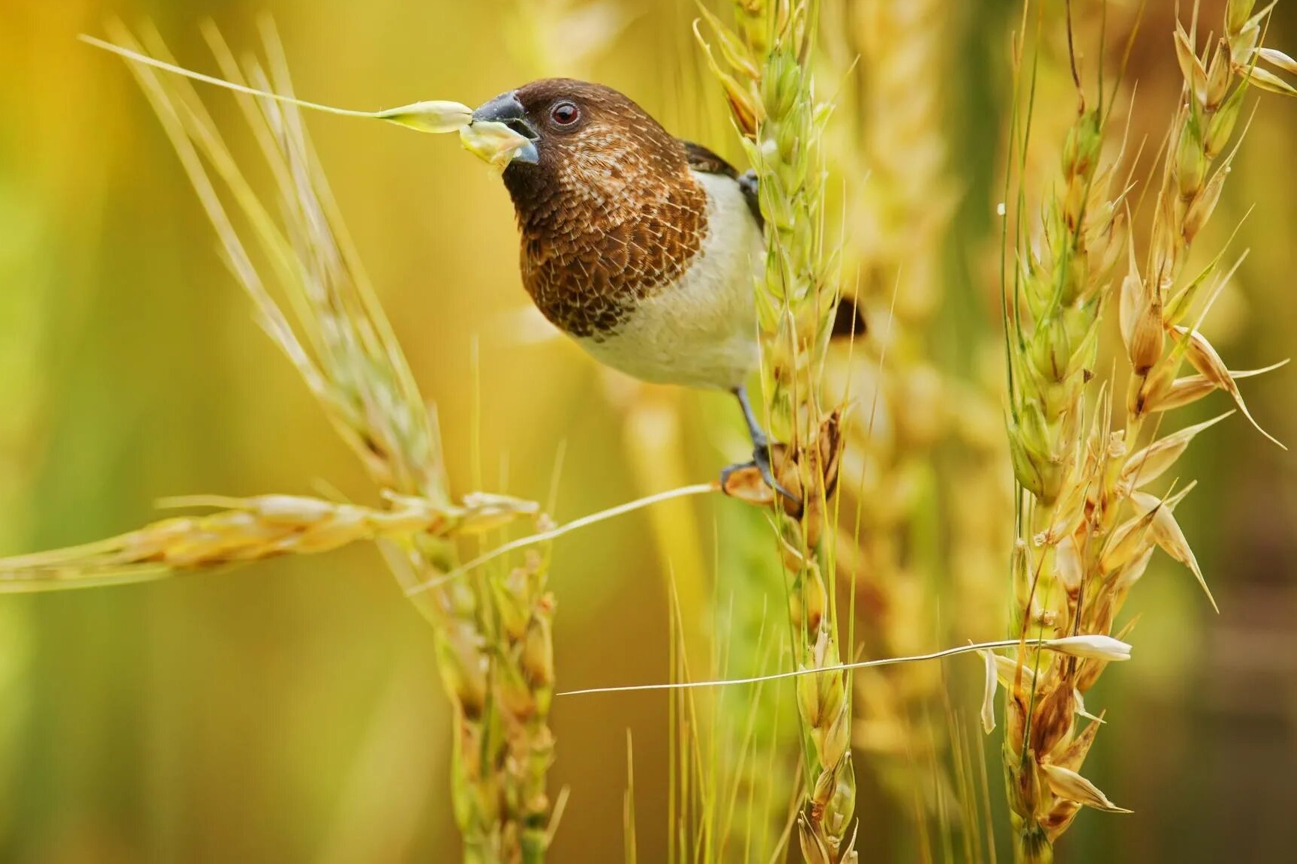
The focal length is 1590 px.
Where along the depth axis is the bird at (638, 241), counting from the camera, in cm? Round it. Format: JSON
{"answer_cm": 27}
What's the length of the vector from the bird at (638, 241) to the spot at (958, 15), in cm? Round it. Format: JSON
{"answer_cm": 13}
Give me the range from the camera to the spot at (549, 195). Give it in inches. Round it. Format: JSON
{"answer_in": 10}
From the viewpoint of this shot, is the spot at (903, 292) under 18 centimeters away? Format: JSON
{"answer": false}
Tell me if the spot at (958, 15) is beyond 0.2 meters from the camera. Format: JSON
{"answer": true}
